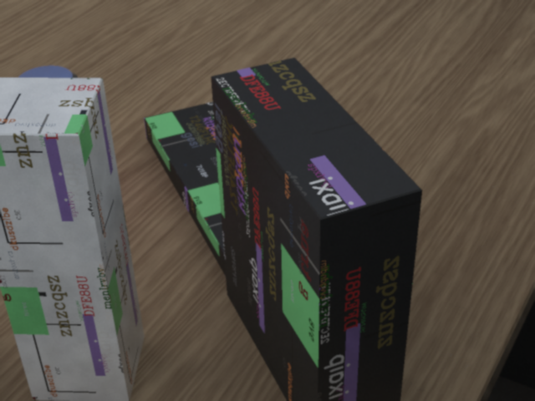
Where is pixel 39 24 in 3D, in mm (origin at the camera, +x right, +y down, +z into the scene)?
(-286, -221, 1083)

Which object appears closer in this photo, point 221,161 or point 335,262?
point 335,262

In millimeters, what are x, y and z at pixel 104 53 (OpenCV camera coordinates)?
(-193, -174, 1018)

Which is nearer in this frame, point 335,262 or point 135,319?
point 335,262

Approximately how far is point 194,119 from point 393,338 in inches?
15.41

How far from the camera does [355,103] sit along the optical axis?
913 millimetres

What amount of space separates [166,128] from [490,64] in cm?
38.3

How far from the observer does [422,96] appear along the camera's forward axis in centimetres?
92.1

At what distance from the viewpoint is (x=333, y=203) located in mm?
453

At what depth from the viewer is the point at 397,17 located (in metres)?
1.074

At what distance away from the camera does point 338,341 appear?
50.6 cm

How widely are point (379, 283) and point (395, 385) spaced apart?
9.8 cm

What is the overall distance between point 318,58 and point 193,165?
27.7 centimetres

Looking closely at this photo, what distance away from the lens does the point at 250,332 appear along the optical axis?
645 mm

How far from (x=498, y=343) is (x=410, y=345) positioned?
0.065 m

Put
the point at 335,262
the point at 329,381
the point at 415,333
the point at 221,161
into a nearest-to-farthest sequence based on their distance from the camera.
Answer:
1. the point at 335,262
2. the point at 329,381
3. the point at 221,161
4. the point at 415,333

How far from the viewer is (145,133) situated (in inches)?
34.02

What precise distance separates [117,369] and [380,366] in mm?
177

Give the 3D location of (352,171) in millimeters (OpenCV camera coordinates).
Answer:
(47, -16, 476)

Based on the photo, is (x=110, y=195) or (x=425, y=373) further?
(x=425, y=373)

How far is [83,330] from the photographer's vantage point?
56.0cm

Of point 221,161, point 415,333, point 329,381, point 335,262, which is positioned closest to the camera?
point 335,262

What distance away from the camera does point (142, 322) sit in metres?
0.664
